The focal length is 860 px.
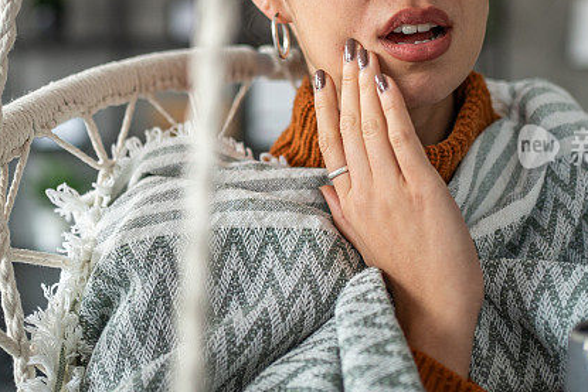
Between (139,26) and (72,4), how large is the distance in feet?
1.05

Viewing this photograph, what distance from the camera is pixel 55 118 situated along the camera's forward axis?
33.1 inches

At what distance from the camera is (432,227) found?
73 centimetres

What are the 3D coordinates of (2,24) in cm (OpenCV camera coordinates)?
(-22, -13, 65)

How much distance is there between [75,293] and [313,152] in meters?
0.29

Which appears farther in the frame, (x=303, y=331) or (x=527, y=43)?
(x=527, y=43)

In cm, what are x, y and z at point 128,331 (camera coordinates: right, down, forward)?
(-13, 11, 70)

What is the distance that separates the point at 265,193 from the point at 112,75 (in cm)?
28

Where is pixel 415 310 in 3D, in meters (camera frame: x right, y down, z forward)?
(0.10, 0.09, 0.72)

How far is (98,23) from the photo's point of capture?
3.97m

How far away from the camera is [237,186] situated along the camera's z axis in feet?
2.65

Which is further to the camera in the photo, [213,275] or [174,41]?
[174,41]

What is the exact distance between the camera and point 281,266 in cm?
73

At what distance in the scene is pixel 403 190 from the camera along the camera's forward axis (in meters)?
0.76

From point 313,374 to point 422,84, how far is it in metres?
0.33

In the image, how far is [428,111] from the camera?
92 centimetres

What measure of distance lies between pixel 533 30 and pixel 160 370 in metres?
3.95

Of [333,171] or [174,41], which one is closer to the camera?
[333,171]

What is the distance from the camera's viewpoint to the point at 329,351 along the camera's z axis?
2.14 ft

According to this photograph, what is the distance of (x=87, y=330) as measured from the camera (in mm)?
777

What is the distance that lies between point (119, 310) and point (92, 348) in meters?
0.07
